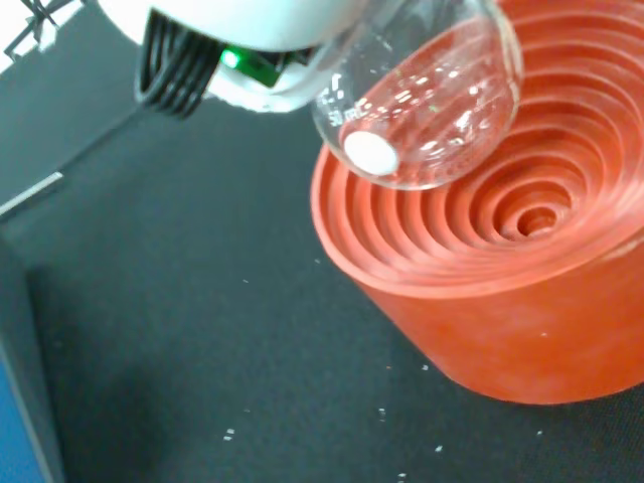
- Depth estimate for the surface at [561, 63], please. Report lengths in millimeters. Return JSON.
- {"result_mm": 156}
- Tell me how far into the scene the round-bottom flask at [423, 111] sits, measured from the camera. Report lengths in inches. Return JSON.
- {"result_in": 5.5}
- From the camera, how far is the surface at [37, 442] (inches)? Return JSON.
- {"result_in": 8.0}
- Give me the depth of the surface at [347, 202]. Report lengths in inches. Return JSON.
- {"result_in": 6.3}
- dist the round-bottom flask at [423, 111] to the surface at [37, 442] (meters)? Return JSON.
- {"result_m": 0.164}
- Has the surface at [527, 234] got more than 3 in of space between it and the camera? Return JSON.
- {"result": true}
